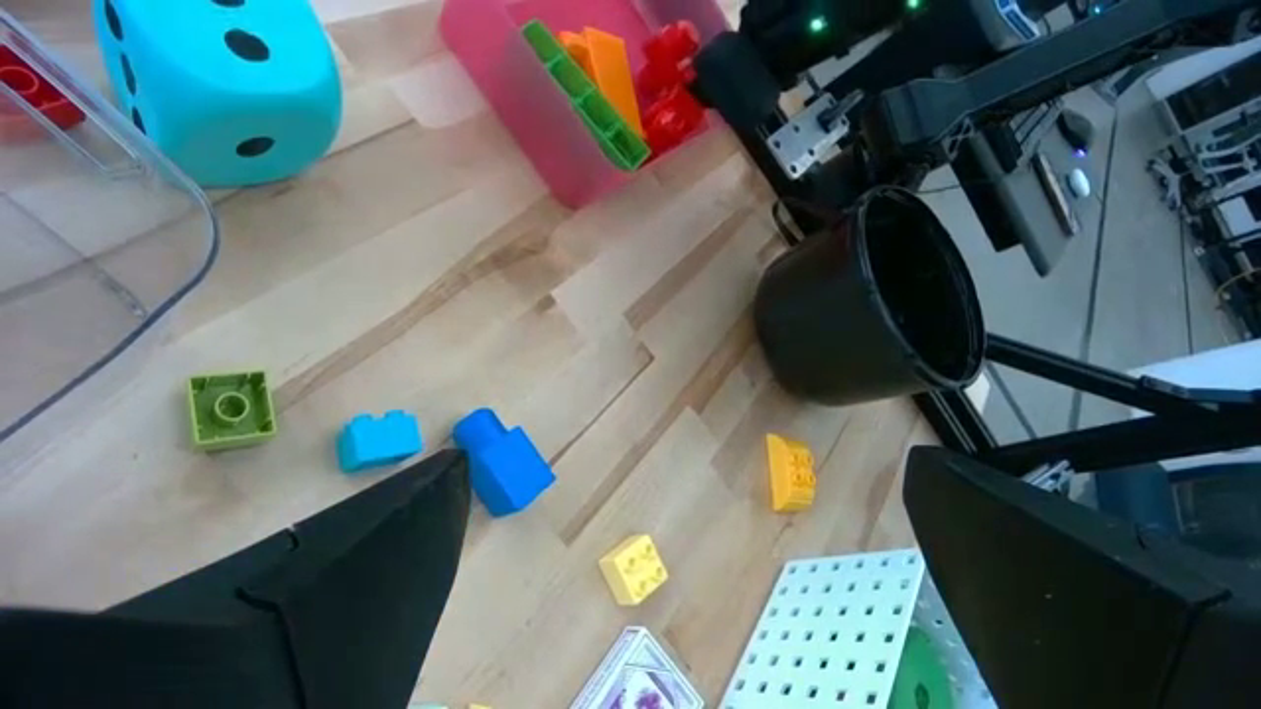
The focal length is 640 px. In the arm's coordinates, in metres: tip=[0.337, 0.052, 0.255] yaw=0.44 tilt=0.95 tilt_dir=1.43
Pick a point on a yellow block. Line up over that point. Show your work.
Yellow block: at (633, 568)
Spot straight below the gripper: (323, 572)
Error right in the image ≈ 0.174 m
Error up in the image ≈ 0.009 m
Image right, in the arm's axes = (cos(yaw), sin(yaw)) = (cos(0.44), sin(0.44)) = (0.905, 0.426)
Image up, in the arm's axes = (-sin(yaw), cos(yaw)) = (-0.426, 0.905)
Move = error right × image right + error up × image up = 0.174 × (0.905, 0.426) + 0.009 × (-0.426, 0.905) = (0.154, 0.082) m
Goal = tip + move = (0.337, 0.052) + (0.154, 0.082) = (0.491, 0.134) m
Length of the move = √(0.154² + 0.082²) = 0.174 m
Lined up already (within 0.02 m)? 0.174 ≥ 0.02, so no
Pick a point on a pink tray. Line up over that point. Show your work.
Pink tray: at (523, 81)
Spot straight below the gripper: (323, 572)
Error right in the image ≈ 0.061 m
Error up in the image ≈ 0.316 m
Image right, in the arm's axes = (cos(yaw), sin(yaw)) = (cos(0.44), sin(0.44)) = (0.905, 0.426)
Image up, in the arm's axes = (-sin(yaw), cos(yaw)) = (-0.426, 0.905)
Move = error right × image right + error up × image up = 0.061 × (0.905, 0.426) + 0.316 × (-0.426, 0.905) = (-0.079, 0.312) m
Goal = tip + move = (0.337, 0.052) + (-0.079, 0.312) = (0.258, 0.364) m
Length of the move = √((-0.079)² + 0.312²) = 0.322 m
Lined up already (within 0.02 m)? 0.322 ≥ 0.02, so no
